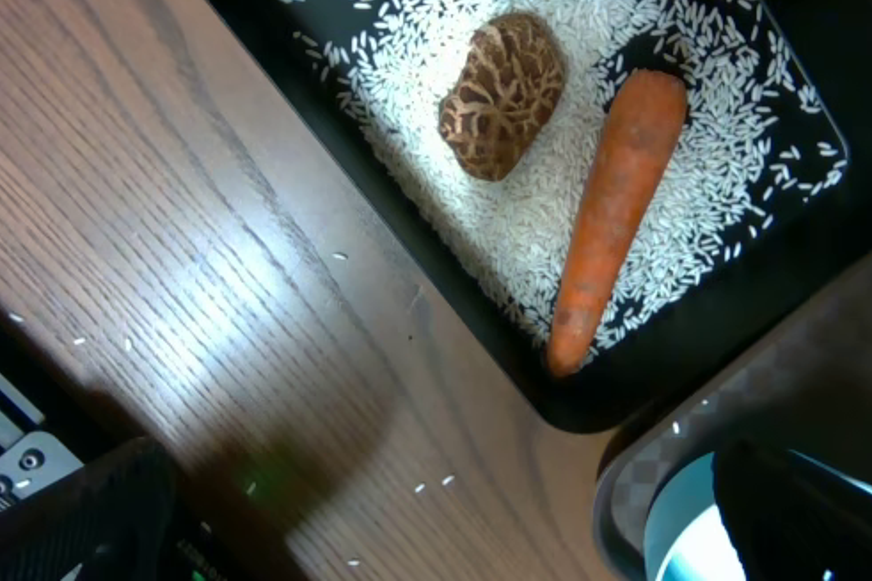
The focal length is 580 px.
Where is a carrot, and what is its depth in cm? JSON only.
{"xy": [647, 111], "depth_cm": 22.1}
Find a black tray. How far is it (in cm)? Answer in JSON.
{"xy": [643, 375], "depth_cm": 26.2}
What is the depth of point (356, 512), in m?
0.29
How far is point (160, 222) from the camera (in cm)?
25.6
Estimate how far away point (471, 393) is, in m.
0.28
